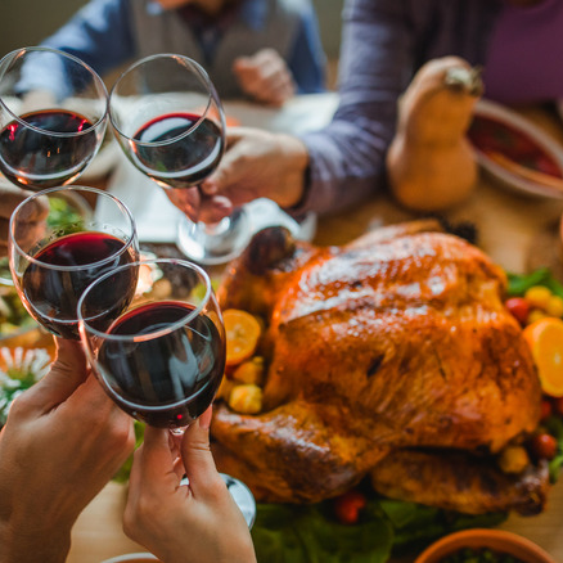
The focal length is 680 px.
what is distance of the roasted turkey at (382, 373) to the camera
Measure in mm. 593
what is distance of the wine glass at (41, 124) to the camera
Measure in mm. 568
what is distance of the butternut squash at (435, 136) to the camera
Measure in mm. 734
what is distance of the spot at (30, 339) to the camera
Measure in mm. 696
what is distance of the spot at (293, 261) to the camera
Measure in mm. 663
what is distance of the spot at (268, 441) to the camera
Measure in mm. 567
